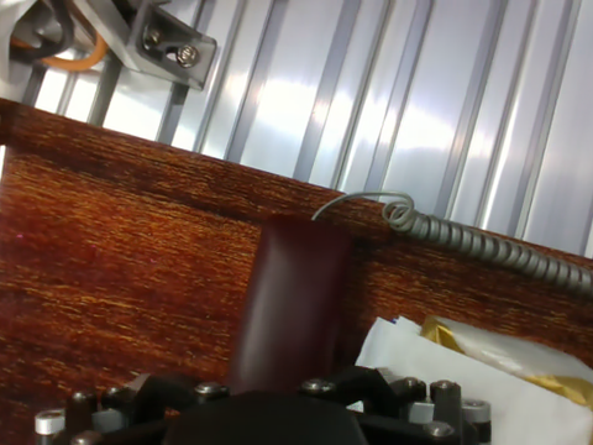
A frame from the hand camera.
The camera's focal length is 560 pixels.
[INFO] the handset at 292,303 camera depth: 27.2 cm.
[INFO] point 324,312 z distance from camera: 27.2 cm.
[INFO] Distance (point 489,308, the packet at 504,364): 8.4 cm.
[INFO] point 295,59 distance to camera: 31.2 cm.
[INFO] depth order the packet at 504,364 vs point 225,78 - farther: Point 225,78.
